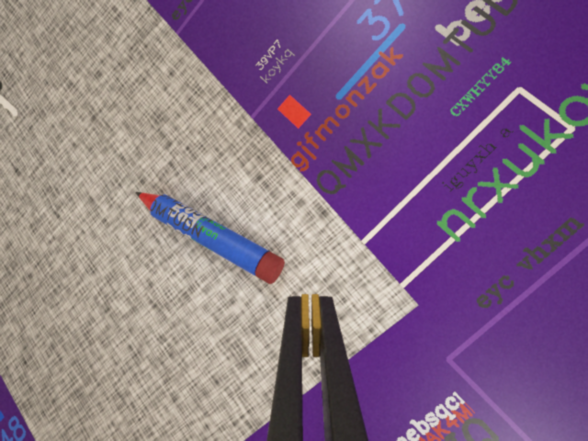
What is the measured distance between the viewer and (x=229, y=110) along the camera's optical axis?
19.5 centimetres

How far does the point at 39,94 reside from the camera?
23.8 centimetres

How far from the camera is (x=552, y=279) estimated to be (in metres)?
0.148

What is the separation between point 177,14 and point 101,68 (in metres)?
0.067

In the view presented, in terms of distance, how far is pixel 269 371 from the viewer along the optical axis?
0.183m

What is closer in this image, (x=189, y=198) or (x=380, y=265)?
(x=380, y=265)

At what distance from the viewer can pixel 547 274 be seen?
0.488 feet

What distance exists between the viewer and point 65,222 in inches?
8.95

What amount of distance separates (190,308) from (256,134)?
11.5cm

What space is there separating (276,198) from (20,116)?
0.218 meters

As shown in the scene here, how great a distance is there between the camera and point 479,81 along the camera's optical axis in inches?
6.26

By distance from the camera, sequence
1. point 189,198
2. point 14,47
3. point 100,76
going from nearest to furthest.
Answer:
point 189,198 → point 100,76 → point 14,47

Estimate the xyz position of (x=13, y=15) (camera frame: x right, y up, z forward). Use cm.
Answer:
(-22.0, 16.1, 24.8)

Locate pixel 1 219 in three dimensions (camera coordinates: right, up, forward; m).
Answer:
(-0.226, 0.001, 0.245)

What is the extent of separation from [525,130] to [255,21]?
0.161 m

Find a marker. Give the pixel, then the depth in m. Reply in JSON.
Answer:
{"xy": [214, 236], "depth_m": 0.178}

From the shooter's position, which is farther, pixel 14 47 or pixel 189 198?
pixel 14 47

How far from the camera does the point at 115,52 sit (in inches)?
8.67
